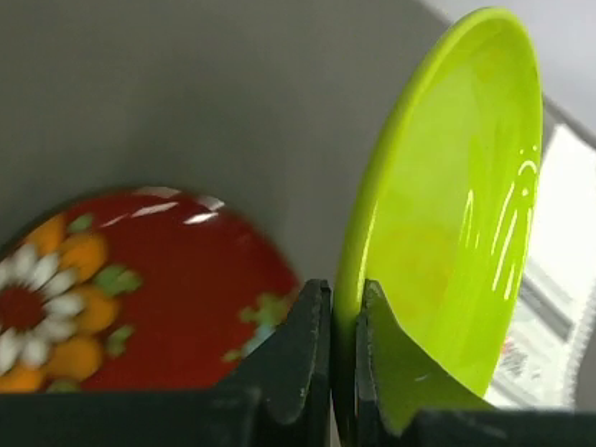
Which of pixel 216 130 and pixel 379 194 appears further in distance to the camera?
pixel 216 130

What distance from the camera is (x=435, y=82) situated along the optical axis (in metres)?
0.162

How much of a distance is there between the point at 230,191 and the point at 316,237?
57 millimetres

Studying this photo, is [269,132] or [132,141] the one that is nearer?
[132,141]

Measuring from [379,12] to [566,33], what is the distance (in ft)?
0.504

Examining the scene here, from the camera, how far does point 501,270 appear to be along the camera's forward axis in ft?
0.718

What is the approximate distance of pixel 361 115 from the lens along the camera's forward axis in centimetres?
36.2

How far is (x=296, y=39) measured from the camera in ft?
1.137

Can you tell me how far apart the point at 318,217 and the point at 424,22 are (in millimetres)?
192

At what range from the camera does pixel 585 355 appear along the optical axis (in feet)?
1.444

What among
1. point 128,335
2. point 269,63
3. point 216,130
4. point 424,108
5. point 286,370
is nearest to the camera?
point 286,370

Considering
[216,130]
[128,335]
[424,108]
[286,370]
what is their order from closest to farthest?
[286,370], [424,108], [128,335], [216,130]

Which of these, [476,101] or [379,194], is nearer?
[379,194]

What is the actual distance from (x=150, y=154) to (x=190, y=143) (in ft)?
0.074

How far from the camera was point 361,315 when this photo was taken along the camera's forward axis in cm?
11.5

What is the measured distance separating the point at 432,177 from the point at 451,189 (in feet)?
0.046

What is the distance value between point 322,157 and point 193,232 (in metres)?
0.100

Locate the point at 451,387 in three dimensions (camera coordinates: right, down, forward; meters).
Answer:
(0.021, 0.023, 0.076)

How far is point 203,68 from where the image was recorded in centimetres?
30.8

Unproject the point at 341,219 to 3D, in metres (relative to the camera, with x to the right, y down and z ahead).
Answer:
(0.026, -0.003, 0.336)

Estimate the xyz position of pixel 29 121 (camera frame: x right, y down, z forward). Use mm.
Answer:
(-118, -45, 256)

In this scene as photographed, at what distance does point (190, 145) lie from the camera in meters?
0.294

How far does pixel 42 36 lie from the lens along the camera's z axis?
0.267 metres
